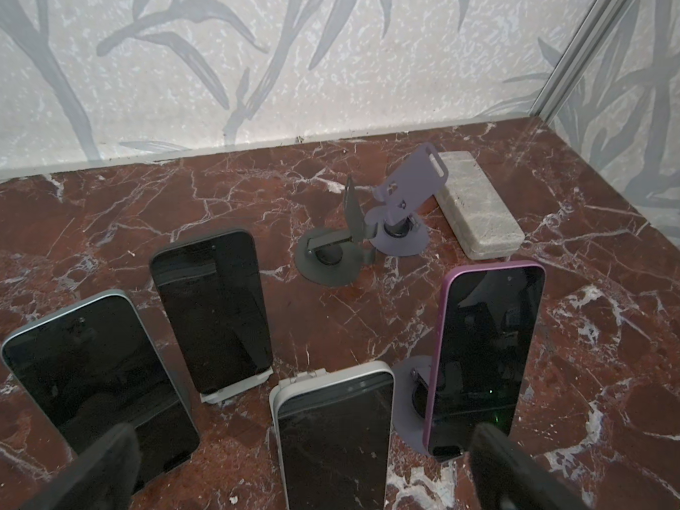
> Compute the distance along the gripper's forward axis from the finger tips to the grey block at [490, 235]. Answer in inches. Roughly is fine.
12 inches
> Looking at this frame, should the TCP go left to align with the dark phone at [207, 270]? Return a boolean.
true
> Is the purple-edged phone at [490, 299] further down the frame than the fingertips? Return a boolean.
false
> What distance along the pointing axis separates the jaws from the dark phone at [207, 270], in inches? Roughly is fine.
6 inches
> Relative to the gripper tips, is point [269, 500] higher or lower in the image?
lower
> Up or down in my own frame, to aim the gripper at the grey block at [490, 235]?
down
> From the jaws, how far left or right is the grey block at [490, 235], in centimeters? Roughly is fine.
23 centimeters to the right
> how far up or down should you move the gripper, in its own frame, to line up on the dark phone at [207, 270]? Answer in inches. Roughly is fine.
1 inch down
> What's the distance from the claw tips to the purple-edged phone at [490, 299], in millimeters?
176 millimeters
